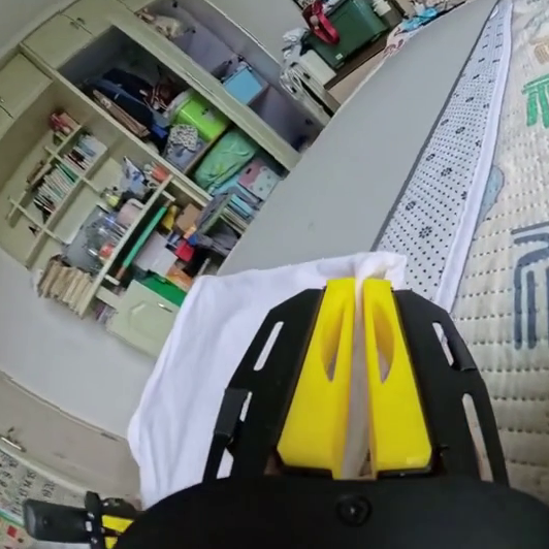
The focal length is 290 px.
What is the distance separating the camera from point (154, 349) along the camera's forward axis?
251.2cm

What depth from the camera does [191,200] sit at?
284.2 cm

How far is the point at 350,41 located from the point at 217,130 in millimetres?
1586

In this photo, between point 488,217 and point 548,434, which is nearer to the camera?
point 548,434

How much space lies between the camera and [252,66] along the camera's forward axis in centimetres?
301.1

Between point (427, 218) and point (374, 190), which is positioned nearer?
point (427, 218)

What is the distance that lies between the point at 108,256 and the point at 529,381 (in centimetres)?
299.3

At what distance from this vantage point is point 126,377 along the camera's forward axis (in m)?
2.980

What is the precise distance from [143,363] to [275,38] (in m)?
3.679

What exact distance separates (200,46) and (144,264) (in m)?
2.565

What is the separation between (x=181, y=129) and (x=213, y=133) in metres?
0.337

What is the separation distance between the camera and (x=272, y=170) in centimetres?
320.6

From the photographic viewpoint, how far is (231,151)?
2.915 metres

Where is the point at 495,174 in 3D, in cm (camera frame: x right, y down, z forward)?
(23.6, -11.6, 24.5)

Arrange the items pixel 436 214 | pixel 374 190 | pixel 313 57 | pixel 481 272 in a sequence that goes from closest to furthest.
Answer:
pixel 481 272 → pixel 436 214 → pixel 374 190 → pixel 313 57

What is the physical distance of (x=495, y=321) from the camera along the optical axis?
17.1 cm

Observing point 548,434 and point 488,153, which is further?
point 488,153

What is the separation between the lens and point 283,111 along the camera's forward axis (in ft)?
10.881

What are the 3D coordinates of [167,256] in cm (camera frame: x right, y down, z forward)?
(-110.1, -18.6, 294.7)

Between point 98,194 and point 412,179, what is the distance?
10.880 ft

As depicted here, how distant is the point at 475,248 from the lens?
0.222 m

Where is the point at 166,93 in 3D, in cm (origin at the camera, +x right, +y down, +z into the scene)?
(-131.9, -199.2, 289.8)

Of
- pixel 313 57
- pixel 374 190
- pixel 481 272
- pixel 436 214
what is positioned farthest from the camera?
pixel 313 57
